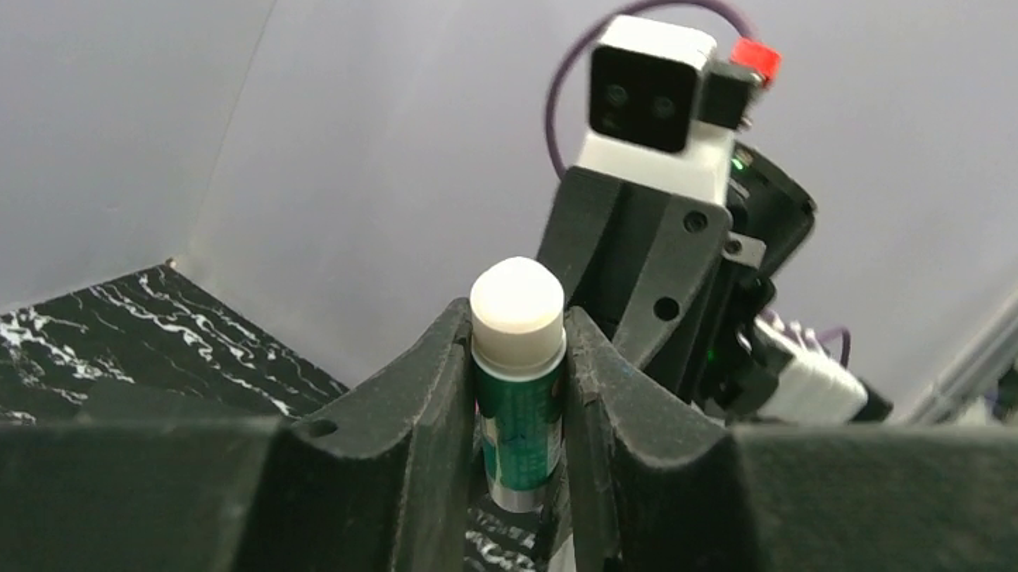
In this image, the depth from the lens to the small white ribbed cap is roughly 11 cm.
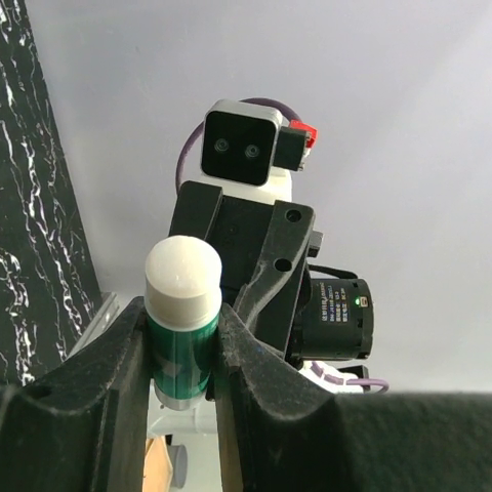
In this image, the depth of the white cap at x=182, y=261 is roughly 10 cm.
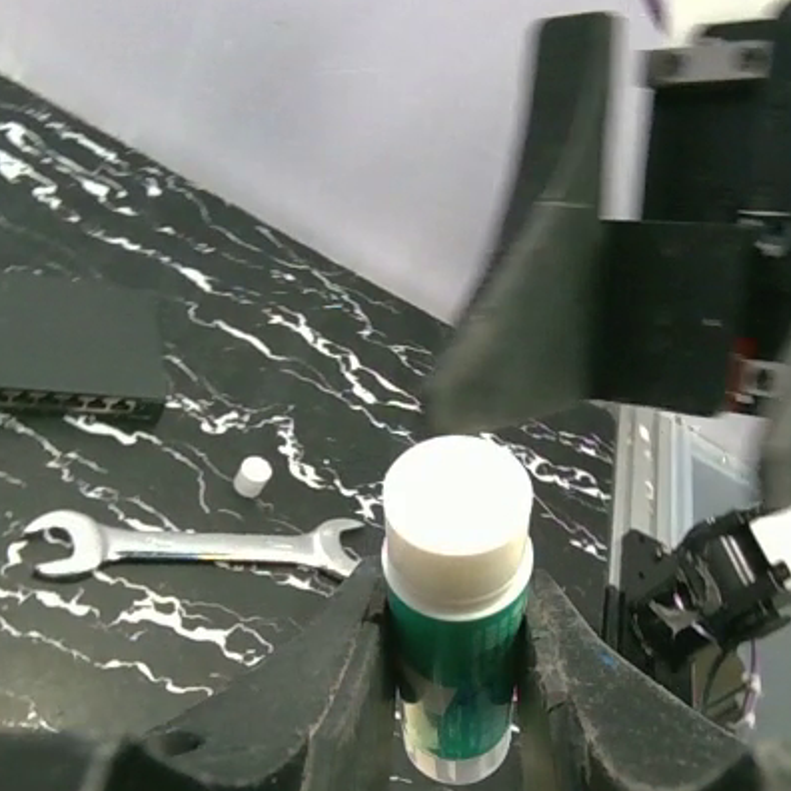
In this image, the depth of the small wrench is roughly 51 cm.
